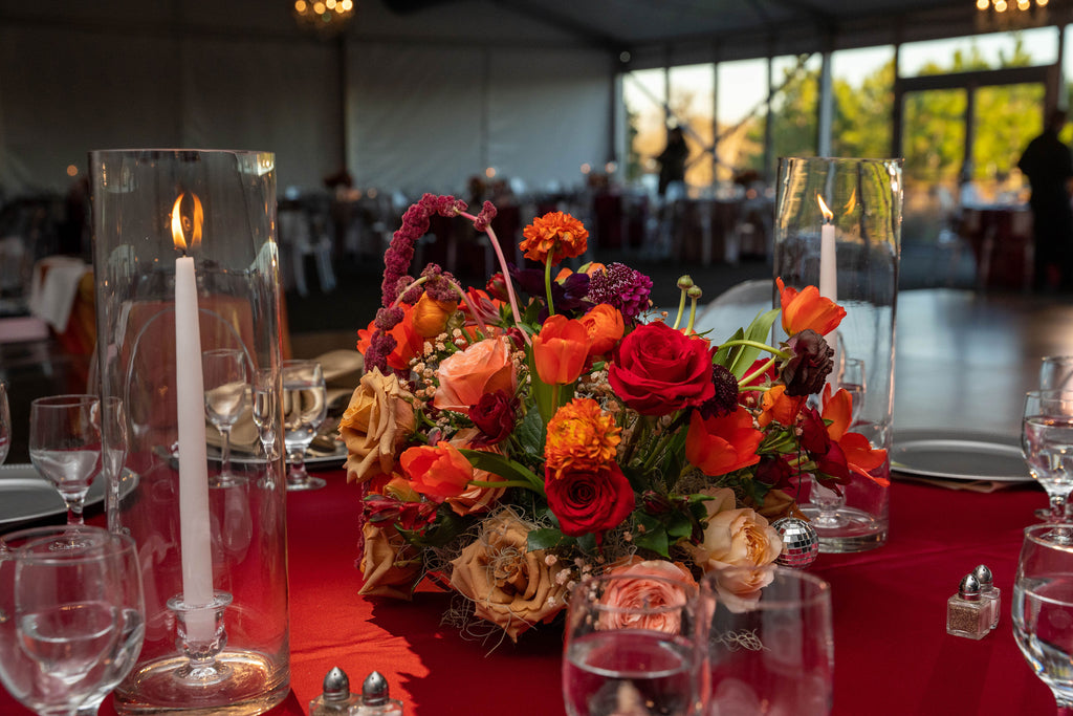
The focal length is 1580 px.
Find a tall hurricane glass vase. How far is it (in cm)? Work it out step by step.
Position in the image: (865, 285)
Edge pixels: (839, 160), (861, 549)
Size in the image = √((861 − 839)² + (549 − 160)²) = 390 px
Actual size ≈ 43.9 cm
Distance = focal length × actual size / size in the image = 1580 × 43.9 / 390 = 177.9 cm
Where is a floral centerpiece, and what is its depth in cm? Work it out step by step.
Position in the image: (579, 427)
Edge pixels: (344, 427), (880, 452)
Size in the image = √((880 − 344)² + (452 − 427)²) = 537 px
Actual size ≈ 48.7 cm
Distance = focal length × actual size / size in the image = 1580 × 48.7 / 537 = 143.3 cm
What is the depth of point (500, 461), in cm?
139.8
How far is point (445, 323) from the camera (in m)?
1.538
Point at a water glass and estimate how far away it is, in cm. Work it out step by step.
Position in the image: (302, 417)
Edge pixels: (300, 489), (304, 361)
Size in the image = √((304 − 300)² + (489 − 361)²) = 128 px
Actual size ≈ 15.9 cm
Distance = focal length × actual size / size in the image = 1580 × 15.9 / 128 = 196.3 cm
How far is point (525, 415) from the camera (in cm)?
145.1
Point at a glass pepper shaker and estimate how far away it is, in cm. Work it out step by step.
Position in the image: (968, 611)
Edge pixels: (968, 575), (969, 637)
Size in the image = √((969 − 968)² + (637 − 575)²) = 62 px
Actual size ≈ 6.0 cm
Distance = focal length × actual size / size in the image = 1580 × 6.0 / 62 = 152.9 cm
